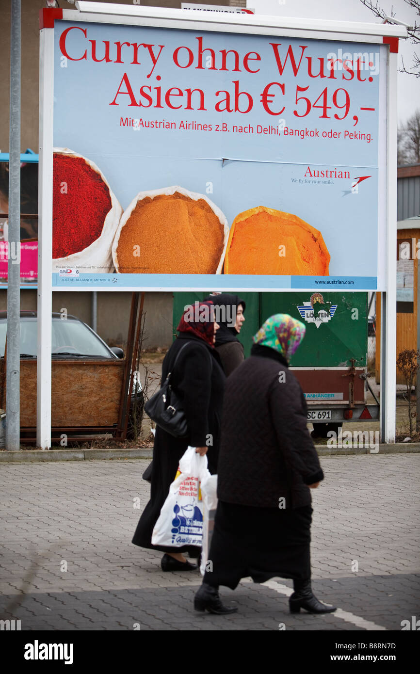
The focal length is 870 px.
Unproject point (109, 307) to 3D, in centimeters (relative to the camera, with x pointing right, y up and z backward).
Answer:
(-296, 88, -2561)

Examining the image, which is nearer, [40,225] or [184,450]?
[184,450]

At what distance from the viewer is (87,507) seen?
316 inches

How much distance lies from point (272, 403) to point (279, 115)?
691cm

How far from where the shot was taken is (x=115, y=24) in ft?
34.3

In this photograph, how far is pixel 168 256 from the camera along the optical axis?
10.7 metres

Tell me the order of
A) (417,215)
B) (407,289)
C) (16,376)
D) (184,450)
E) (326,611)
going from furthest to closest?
(417,215) > (407,289) > (16,376) > (184,450) > (326,611)

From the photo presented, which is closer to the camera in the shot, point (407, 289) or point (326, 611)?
point (326, 611)

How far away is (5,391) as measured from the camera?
1055 centimetres

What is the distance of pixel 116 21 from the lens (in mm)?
10422

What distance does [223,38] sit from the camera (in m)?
10.8

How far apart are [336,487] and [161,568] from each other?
337cm

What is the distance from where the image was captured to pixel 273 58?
11.0 metres

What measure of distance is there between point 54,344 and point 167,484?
18.1 ft

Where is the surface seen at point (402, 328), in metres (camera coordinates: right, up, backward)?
(3.88, 0.16, -17.58)

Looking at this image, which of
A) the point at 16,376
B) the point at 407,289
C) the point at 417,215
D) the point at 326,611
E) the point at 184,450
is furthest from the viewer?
the point at 417,215

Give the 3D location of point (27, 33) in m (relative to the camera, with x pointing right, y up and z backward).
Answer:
(-5.73, 9.54, -27.38)

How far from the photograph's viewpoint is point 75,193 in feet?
34.1

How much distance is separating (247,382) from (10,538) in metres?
2.90

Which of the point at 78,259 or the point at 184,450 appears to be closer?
the point at 184,450

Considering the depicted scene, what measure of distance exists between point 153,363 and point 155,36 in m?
14.0

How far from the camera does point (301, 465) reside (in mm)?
4852

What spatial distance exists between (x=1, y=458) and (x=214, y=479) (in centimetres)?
528
